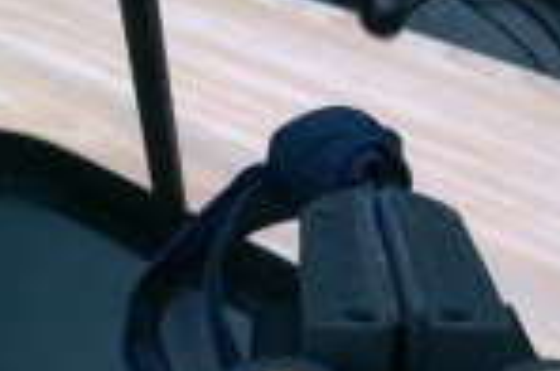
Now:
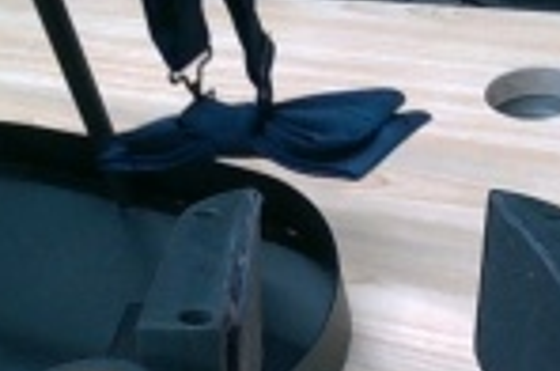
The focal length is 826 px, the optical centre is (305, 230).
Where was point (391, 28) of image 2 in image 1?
[501, 98]
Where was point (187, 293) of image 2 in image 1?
on the gripper
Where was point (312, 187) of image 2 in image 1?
hidden
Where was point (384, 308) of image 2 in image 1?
out of view
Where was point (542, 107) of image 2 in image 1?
out of view
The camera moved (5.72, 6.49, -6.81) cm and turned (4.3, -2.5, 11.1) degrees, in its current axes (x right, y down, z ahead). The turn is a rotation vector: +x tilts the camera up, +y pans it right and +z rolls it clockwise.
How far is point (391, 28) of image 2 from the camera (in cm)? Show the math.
Match in image 1: (501, 98)
Lens distortion: small
Without the rotation = (501, 98) rotated by (-4.3, 2.5, -11.1) degrees = (514, 121)
Shift in x = 514 - 391 = 123 px
Pixels from centre = 514 - 305 = 209 px
Depth = (focal length · move right - pixels from centre · move ahead) / shift = (826 · 5.72 - 209 · (-6.81)) / 123 = (4724.72 - (-1423.29)) / 123 = 6148.01 / 123 = 50.0 cm
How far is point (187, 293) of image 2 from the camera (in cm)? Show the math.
Match in image 1: it moves with the camera, so can't triangulate
Depth by eye ≈ 8.0 cm
